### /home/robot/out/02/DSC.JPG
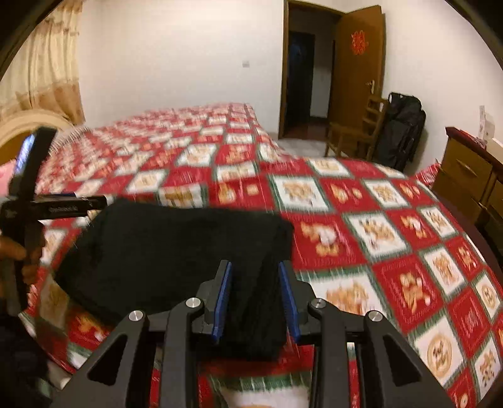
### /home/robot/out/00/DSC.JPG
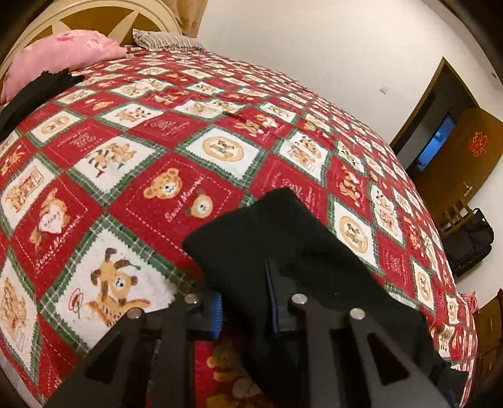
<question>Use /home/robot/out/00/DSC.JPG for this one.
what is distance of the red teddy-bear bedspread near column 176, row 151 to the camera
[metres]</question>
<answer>The red teddy-bear bedspread near column 176, row 151 sits about 0.19 m away.</answer>
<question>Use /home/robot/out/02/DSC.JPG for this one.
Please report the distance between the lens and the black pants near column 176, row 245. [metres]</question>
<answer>Roughly 0.17 m.</answer>
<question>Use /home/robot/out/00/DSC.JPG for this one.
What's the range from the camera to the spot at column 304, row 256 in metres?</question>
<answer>Roughly 0.14 m from the viewpoint.</answer>
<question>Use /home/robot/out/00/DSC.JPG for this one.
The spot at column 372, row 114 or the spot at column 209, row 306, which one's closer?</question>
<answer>The spot at column 209, row 306, I think.</answer>
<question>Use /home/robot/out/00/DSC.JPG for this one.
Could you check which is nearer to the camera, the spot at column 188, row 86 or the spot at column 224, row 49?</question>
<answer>That's the spot at column 188, row 86.</answer>
